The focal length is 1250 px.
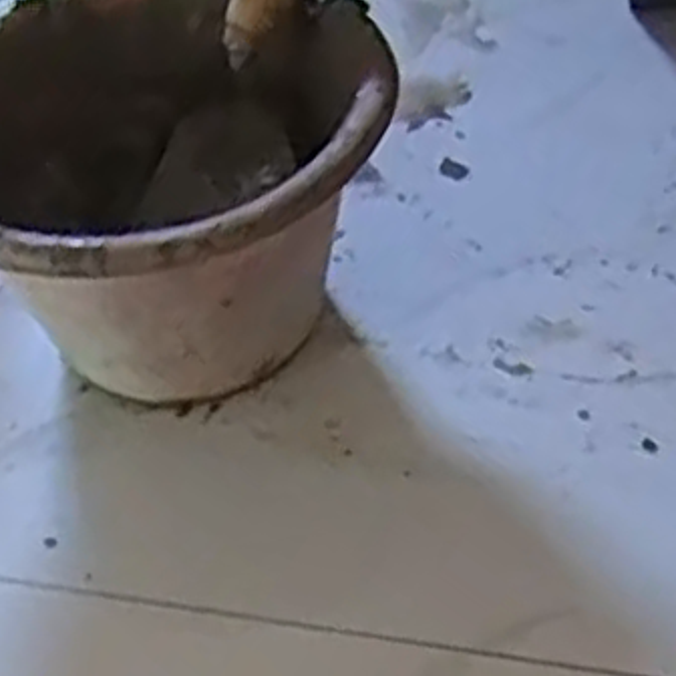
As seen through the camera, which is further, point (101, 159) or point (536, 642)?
point (101, 159)

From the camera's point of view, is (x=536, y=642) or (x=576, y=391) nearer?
(x=536, y=642)

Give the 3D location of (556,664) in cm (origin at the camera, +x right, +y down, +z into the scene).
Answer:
(9.9, 14.9, 57.0)

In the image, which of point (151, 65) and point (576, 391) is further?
point (151, 65)

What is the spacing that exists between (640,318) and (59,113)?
35.5 centimetres

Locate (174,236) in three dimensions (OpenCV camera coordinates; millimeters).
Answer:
(-73, -45, 560)

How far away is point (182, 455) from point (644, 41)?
48.4cm

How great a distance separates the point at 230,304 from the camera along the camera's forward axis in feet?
2.071

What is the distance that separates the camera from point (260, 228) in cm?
57.6

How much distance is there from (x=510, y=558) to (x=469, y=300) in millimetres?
184

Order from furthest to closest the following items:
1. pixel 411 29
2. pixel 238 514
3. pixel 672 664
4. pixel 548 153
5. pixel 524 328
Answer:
pixel 411 29
pixel 548 153
pixel 524 328
pixel 238 514
pixel 672 664

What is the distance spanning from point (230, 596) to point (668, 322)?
0.964 feet

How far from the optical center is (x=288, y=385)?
70.6cm

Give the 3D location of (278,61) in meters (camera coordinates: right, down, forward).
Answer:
(-0.033, -0.154, 0.698)

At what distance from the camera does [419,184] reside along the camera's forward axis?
826 millimetres

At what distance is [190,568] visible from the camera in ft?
2.057

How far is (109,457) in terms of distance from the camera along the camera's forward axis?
0.682 m

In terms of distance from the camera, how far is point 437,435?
675mm

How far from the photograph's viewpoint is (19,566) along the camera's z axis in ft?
2.087

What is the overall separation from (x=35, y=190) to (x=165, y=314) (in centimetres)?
14.0

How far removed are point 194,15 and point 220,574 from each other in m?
0.341

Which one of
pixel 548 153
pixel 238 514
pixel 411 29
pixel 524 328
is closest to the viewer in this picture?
pixel 238 514

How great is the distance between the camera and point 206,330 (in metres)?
0.646
